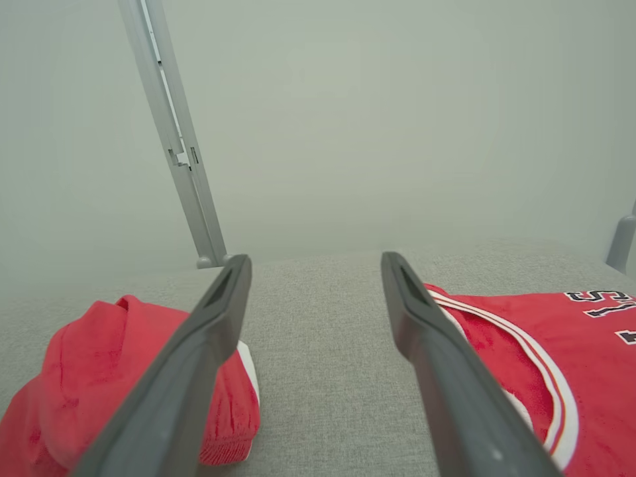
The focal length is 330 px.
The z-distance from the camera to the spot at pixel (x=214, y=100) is 65.0 centimetres.
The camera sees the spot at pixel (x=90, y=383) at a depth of 16.6 centimetres.
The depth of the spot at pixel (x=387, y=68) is 62.6 centimetres.
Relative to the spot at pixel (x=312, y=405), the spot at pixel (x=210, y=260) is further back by 55.5 centimetres.
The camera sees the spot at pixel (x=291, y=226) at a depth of 76.8 centimetres.
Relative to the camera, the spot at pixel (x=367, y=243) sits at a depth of 78.2 centimetres.
